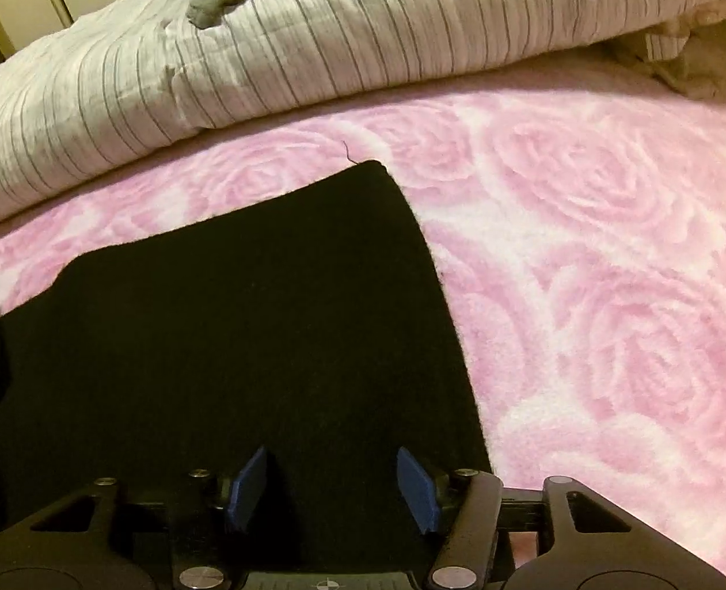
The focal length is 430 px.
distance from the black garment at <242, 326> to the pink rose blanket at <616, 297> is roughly 16.3 centimeters
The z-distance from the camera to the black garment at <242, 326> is 15.8 centimeters.
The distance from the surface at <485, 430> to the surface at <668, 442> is 8.0 centimeters.
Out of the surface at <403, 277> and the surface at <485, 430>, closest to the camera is the surface at <485, 430>.
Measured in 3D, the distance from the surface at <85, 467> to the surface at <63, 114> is 25.6 centimeters.
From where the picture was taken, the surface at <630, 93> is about 27.0 centimeters away.
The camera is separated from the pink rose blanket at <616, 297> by 17.2 centimeters.
